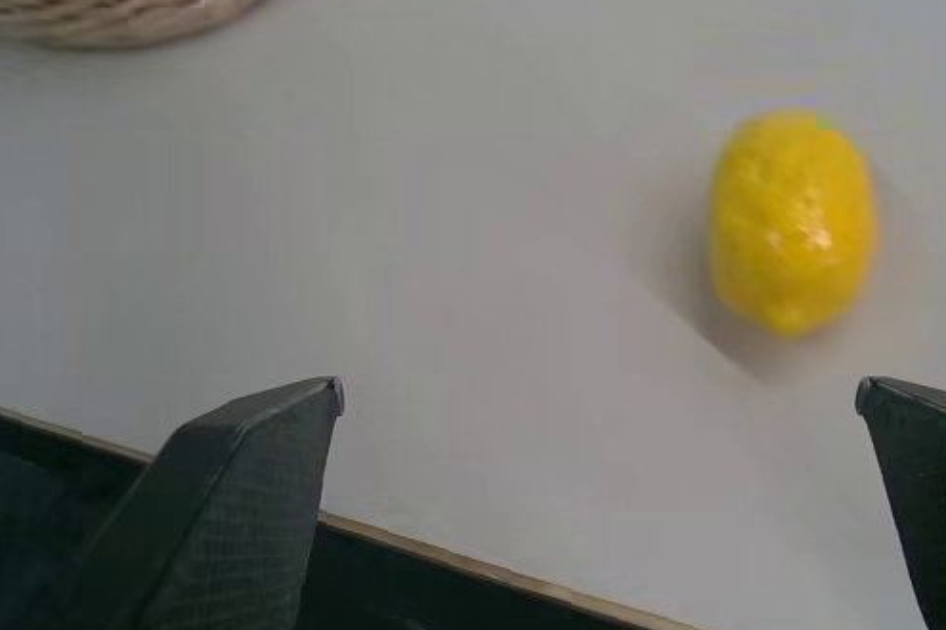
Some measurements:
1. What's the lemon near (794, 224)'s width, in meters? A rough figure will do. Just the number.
0.05
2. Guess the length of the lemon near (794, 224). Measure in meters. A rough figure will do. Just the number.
0.07
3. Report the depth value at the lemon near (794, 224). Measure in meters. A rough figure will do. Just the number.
0.21
